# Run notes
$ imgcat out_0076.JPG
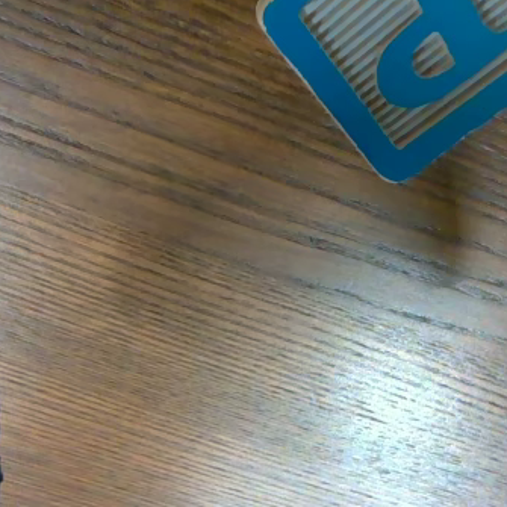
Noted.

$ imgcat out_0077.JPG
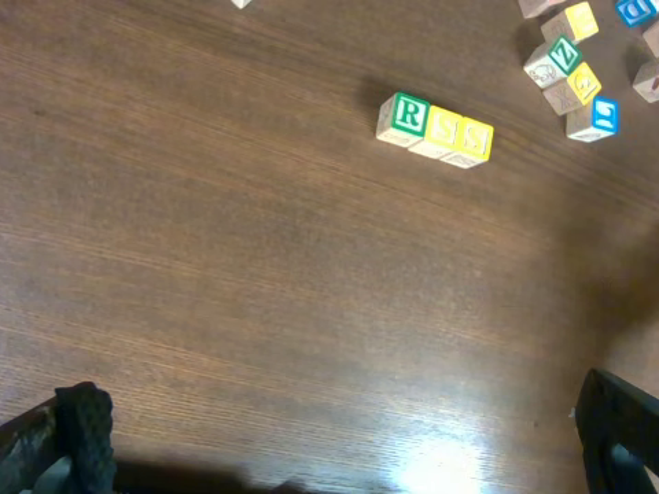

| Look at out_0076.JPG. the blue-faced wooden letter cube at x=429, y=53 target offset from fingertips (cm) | 2 right, 7 up, 1 back |
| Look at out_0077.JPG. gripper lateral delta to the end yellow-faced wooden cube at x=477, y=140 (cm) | 12 right |
